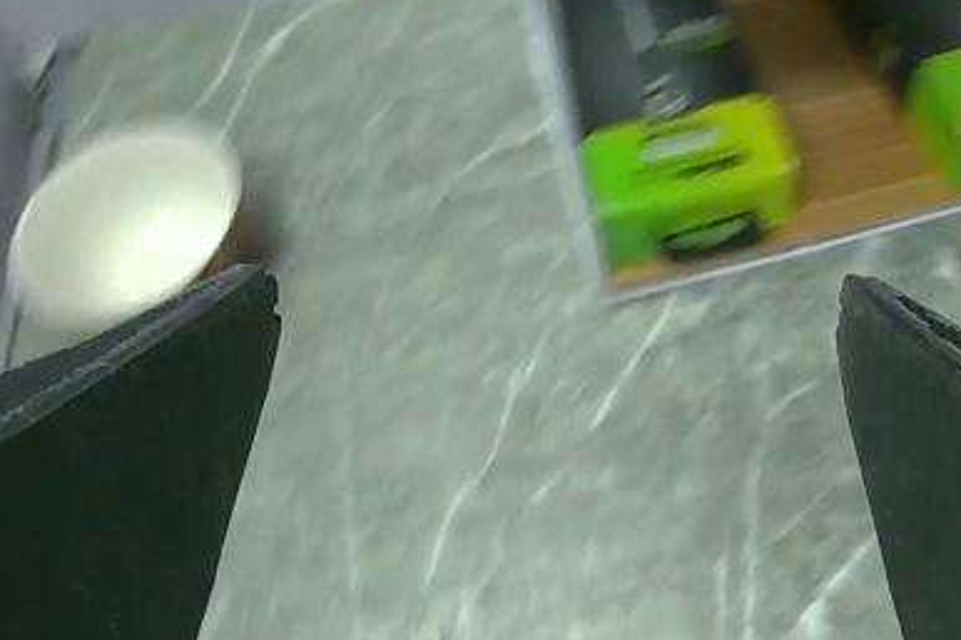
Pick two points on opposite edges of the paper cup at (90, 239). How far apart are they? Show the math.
Real size ≈ 12.2 cm
Opposite edges: (10, 280), (239, 165)
Apparent size = sqrt((239 - 10)^2 + (280 - 165)^2) = 256 px
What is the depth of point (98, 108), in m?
0.629
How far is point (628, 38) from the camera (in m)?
0.523
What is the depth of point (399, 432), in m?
0.482
